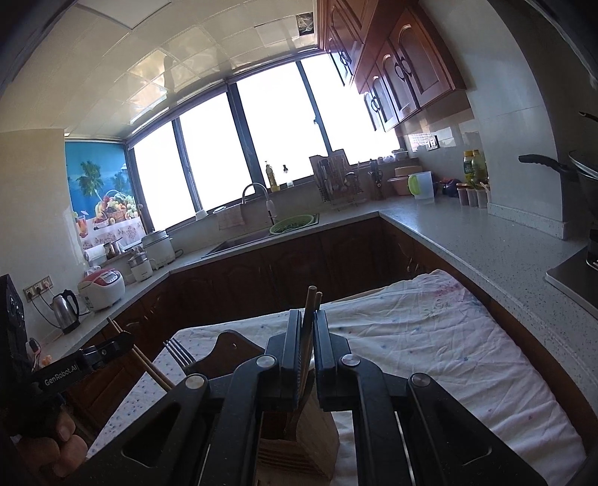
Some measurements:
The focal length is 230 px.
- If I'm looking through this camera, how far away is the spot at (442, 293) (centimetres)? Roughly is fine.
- 43 centimetres.
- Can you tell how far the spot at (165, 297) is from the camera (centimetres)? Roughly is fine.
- 132 centimetres.
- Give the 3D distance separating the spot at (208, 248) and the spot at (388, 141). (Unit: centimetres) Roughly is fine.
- 175 centimetres.
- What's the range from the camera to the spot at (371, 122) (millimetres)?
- 1517 millimetres.
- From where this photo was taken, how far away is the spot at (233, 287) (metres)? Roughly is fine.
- 1.41 metres.
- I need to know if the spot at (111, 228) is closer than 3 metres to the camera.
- Yes.
